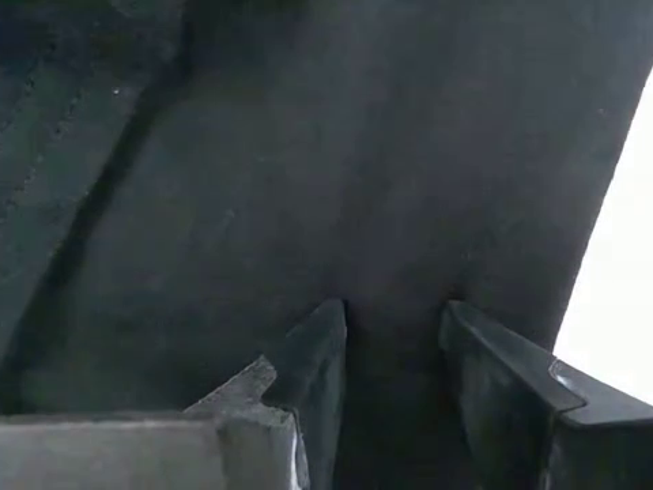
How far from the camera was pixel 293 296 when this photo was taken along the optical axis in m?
0.117

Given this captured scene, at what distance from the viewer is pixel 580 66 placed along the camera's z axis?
0.365ft

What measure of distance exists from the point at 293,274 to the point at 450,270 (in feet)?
0.135

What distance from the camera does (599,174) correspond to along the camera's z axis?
108 mm

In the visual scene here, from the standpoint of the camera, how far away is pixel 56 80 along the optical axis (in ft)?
0.420

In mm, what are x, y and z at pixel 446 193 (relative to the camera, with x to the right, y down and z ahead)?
(32, -13, 114)

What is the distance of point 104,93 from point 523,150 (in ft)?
0.380

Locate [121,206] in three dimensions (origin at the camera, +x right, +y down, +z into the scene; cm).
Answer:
(-5.6, -1.1, 12.4)

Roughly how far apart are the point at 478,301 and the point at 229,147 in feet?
0.257

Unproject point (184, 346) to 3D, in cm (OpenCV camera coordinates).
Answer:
(-3.7, 2.7, 11.9)

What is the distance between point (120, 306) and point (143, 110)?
5.5 cm

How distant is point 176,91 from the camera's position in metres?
0.127

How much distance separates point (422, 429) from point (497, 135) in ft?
0.255

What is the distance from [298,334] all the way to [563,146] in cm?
8.3

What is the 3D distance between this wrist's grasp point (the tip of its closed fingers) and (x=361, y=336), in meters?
0.010

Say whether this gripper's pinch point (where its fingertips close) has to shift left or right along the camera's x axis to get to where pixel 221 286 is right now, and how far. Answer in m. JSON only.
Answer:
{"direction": "left", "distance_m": 0.045}

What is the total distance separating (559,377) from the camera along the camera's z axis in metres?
0.065

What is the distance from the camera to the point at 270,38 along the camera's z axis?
126 mm

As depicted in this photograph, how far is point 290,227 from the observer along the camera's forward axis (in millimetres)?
119

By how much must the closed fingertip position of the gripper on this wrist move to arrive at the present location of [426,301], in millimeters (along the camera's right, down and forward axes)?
(8, -6, 3)

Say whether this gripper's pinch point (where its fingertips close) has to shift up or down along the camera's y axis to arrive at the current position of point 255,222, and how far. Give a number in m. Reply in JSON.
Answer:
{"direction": "up", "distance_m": 0.026}

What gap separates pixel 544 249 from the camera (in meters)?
0.107
